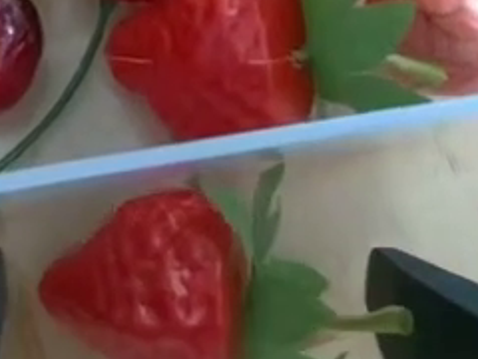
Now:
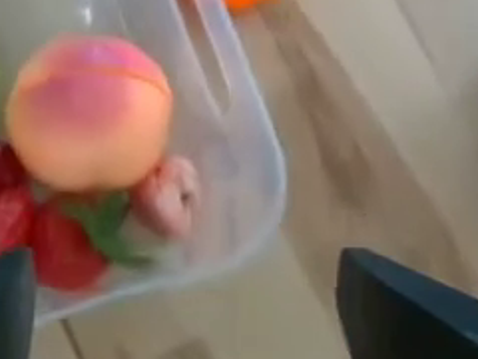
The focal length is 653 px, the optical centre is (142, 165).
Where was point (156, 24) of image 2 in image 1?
out of view
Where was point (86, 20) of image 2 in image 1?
out of view
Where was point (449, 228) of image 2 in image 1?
out of view
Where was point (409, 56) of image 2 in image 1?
out of view
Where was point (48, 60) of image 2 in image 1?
out of view
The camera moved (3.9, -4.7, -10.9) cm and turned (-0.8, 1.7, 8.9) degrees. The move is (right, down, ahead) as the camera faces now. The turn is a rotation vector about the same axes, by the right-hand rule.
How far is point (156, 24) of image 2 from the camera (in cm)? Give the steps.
In image 1: out of view, so can't triangulate
Estimated depth ≈ 25.0 cm
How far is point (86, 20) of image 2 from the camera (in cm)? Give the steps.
In image 1: out of view, so can't triangulate
Estimated depth ≈ 25.1 cm
